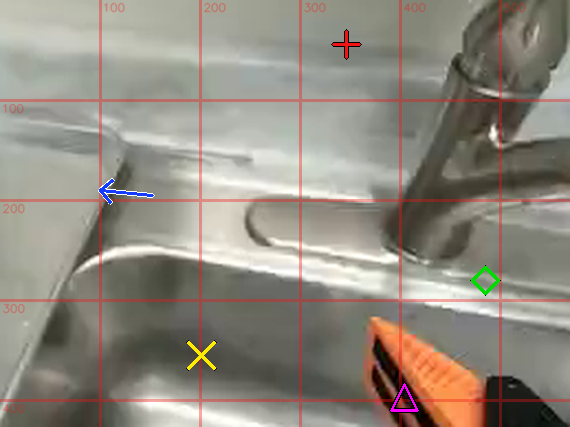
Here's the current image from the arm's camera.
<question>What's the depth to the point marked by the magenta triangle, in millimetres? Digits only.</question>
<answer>167</answer>
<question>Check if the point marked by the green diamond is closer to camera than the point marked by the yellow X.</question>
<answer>Yes.</answer>
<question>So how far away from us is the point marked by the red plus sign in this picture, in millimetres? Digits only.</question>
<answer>433</answer>
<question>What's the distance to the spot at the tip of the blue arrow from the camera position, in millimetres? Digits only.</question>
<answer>430</answer>
